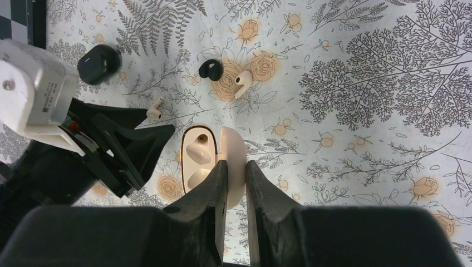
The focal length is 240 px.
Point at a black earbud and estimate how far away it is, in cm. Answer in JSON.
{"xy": [210, 70], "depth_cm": 25.8}
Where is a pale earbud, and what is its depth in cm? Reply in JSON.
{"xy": [243, 80], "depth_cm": 24.2}
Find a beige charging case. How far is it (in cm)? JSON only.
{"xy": [200, 156], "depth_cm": 15.5}
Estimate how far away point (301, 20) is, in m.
0.222
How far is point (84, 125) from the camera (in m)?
0.197
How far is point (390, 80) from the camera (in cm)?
20.6
